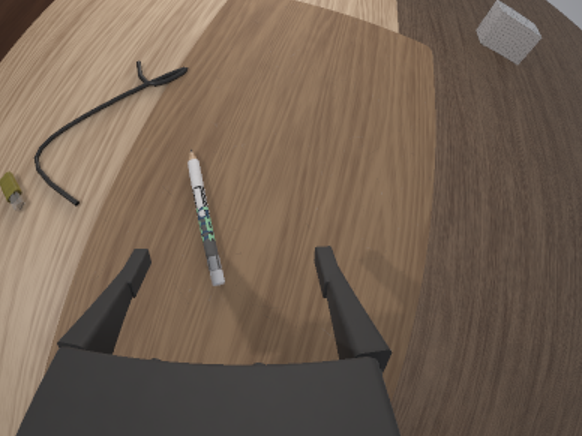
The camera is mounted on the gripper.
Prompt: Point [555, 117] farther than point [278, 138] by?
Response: 127.5 cm

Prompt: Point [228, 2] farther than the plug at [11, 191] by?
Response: 11.5 cm

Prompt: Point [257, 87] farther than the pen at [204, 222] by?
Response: 5.4 cm

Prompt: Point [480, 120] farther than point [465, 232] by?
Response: 21.2 cm

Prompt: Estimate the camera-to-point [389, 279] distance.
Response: 23.9 cm

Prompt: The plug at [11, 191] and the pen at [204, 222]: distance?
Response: 19.7 cm

